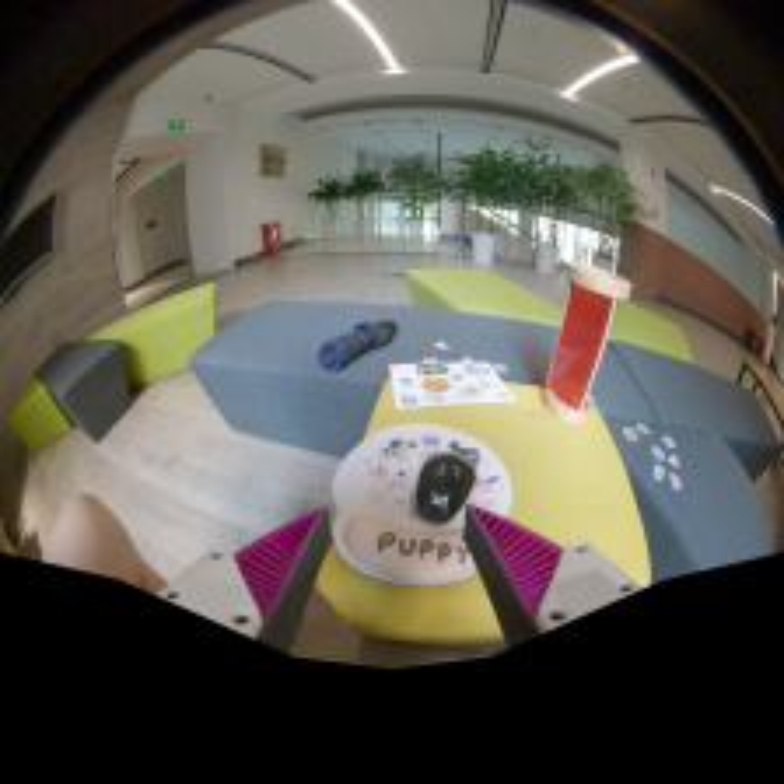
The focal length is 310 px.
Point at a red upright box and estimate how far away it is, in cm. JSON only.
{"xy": [582, 341], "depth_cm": 40.5}
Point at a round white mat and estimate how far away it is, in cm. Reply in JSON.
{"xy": [393, 526], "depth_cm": 30.8}
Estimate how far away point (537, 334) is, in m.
0.867
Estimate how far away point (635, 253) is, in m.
3.116
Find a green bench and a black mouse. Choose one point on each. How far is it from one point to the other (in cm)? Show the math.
Green bench: pixel (141, 341), depth ≈ 116.3 cm
Black mouse: pixel (446, 488), depth ≈ 31.7 cm
Difference across the image ≈ 141.0 cm
Depth difference = 116.3 - 31.7 = 84.6 cm
Straight-line distance = sqrt(difference across the image^2 + depth difference^2) = sqrt(141.0^2 + 84.6^2) = 164.4 cm
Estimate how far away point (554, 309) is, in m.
1.068
